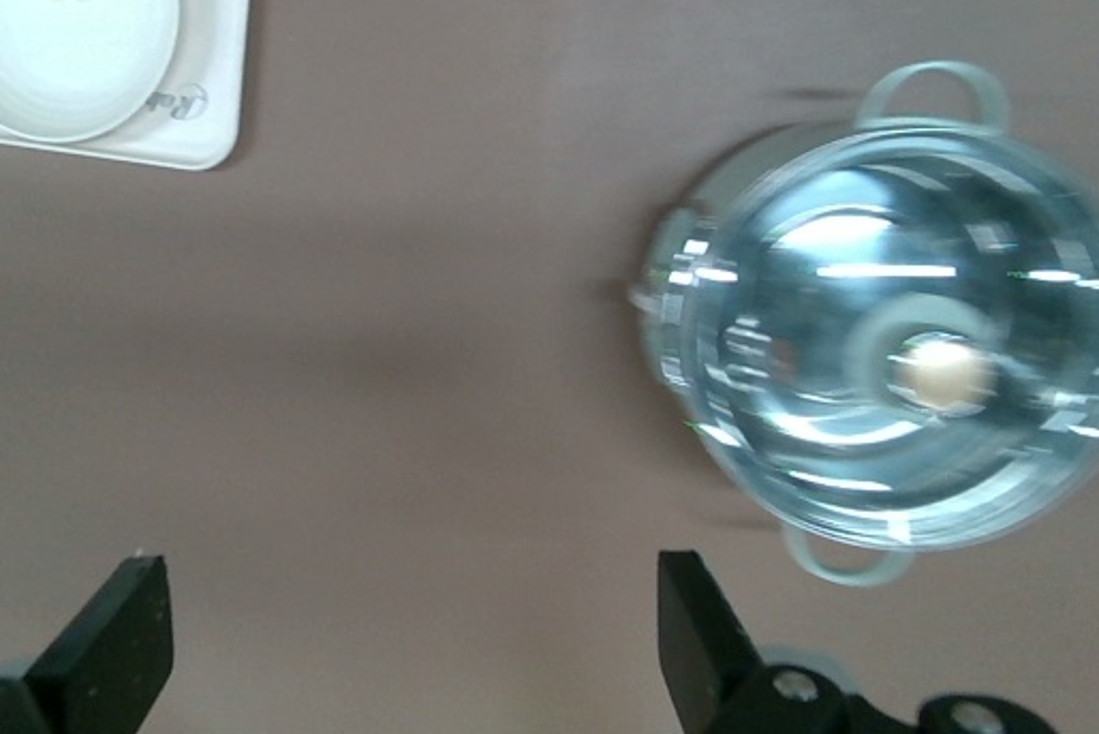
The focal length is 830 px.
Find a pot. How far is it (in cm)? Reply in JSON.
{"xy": [903, 322], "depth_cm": 42.5}
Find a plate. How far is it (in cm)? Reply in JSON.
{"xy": [52, 65], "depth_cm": 62.1}
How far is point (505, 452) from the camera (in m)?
0.63
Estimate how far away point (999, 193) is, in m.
0.47
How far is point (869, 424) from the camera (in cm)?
53.4
